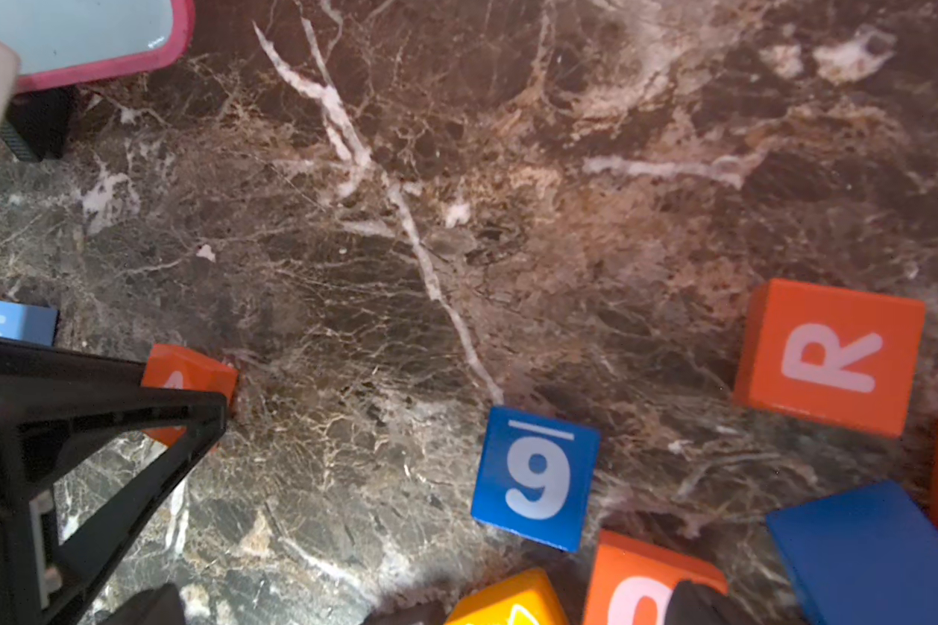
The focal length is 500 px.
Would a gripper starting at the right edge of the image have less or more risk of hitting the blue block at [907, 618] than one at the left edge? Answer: more
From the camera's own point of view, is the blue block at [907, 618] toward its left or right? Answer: right
